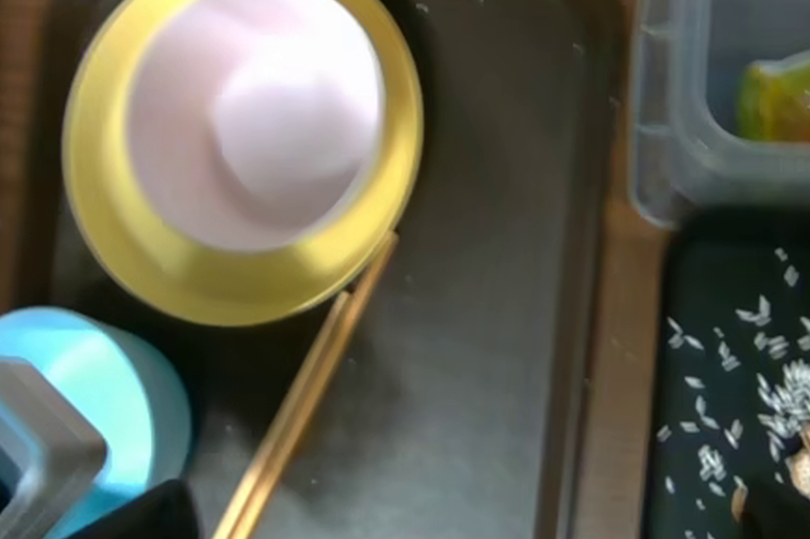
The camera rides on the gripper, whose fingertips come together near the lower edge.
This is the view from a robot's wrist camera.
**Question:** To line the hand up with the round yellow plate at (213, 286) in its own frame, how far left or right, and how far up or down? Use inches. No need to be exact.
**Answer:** Left: 5 in; down: 2 in

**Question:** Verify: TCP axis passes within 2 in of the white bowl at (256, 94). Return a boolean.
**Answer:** False

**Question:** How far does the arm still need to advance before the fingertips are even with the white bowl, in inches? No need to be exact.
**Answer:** 10 in

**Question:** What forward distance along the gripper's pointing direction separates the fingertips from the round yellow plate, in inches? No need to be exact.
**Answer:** 8 in

